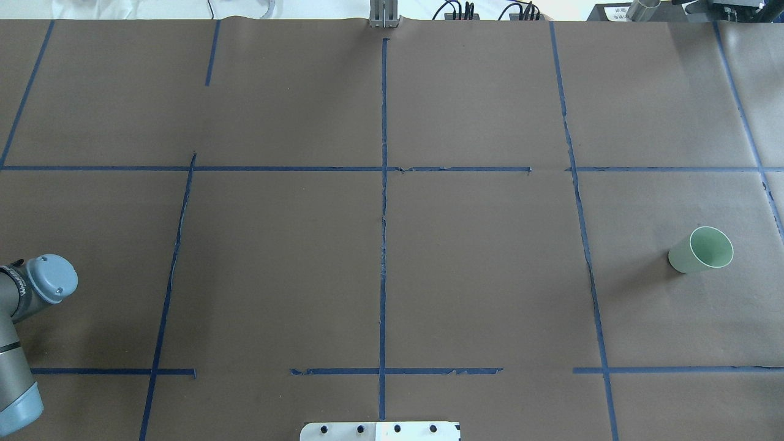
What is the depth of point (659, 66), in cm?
99.6
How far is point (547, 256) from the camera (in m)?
0.835
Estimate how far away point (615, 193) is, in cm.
88.3
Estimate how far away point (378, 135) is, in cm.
92.9
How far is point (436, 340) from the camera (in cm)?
77.7
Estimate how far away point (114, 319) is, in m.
0.787
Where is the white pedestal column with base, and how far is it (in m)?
(348, 430), 0.710 m
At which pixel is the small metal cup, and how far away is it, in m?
(637, 11), 1.078 m
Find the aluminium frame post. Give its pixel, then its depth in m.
(383, 13), 0.989 m
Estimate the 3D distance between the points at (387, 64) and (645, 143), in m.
0.597
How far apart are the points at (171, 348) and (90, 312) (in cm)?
17.4
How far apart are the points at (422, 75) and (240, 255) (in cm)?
56.2
